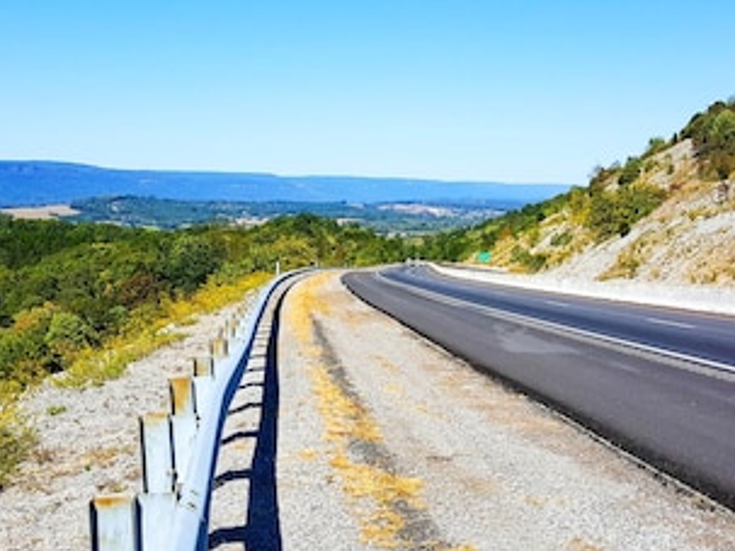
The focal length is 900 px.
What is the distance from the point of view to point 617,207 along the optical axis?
176 feet

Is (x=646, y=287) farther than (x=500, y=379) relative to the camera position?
Yes

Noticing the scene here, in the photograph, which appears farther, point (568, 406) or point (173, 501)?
point (568, 406)

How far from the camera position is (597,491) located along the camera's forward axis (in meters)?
6.69

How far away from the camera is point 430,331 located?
20.8m

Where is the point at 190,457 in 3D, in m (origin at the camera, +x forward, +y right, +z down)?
(4.94, -0.94, 0.97)

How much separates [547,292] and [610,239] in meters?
15.9

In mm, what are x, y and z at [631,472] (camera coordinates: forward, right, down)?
(7321, 2168, 1606)

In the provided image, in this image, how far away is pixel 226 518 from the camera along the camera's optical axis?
6.26 metres

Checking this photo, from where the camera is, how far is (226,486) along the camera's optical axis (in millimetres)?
7192

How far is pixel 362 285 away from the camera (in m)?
45.7

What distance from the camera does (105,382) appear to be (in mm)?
13870

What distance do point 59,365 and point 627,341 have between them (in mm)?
19549

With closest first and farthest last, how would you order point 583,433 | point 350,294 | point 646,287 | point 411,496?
point 411,496
point 583,433
point 646,287
point 350,294

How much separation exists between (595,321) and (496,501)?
1654cm

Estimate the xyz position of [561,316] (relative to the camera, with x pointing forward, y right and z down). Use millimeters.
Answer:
(24017, 5229, 1107)

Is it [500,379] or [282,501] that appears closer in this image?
[282,501]

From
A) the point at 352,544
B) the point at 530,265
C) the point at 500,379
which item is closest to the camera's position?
the point at 352,544

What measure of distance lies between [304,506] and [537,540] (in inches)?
69.4

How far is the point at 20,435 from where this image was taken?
9.41 m

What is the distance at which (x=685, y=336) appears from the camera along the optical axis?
18.2 metres

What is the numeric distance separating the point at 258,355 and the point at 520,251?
196 feet

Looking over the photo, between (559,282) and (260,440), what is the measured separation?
31976mm
